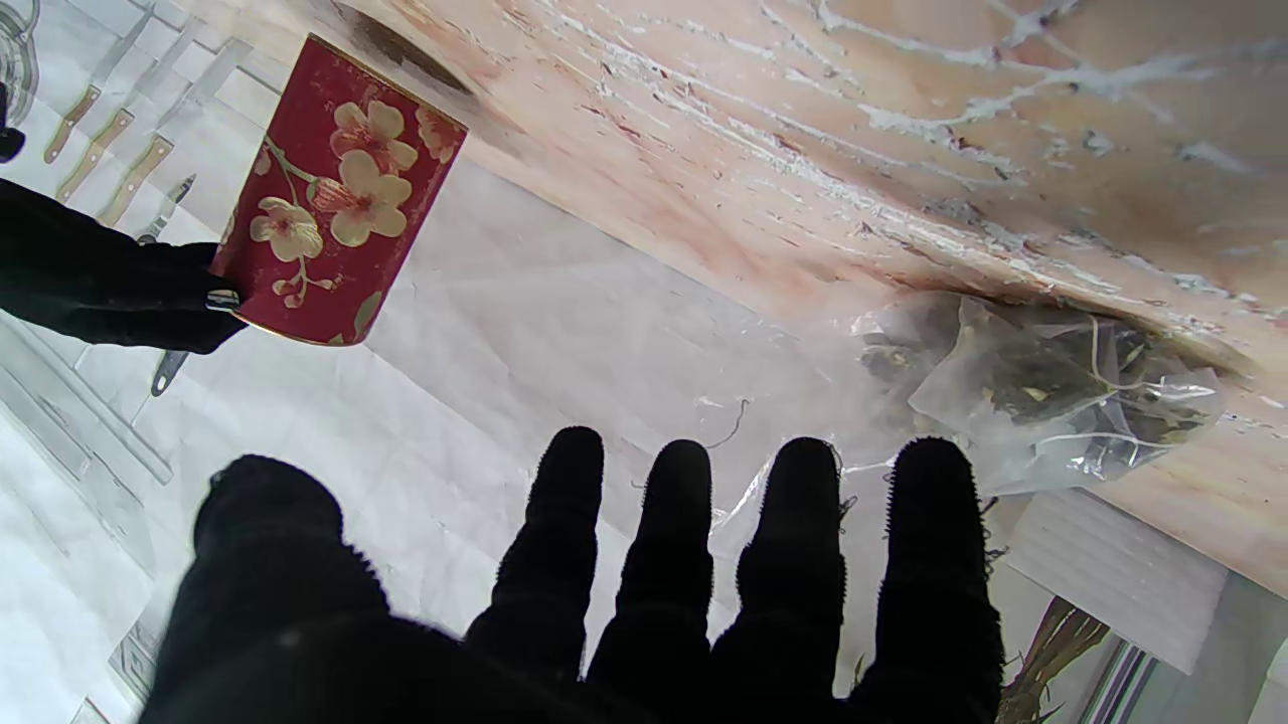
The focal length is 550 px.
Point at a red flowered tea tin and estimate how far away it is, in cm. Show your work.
Location: (359, 147)
Edge pixels: (266, 329), (389, 82)
Size in the image = √((389 − 266)² + (329 − 82)²) = 276 px
Physical size ≈ 16.8 cm
Depth = focal length × physical size ÷ size in the image = 550 × 16.8 ÷ 276 = 33.5 cm
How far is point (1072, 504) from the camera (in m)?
0.477
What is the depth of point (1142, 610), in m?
0.451
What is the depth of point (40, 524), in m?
0.623
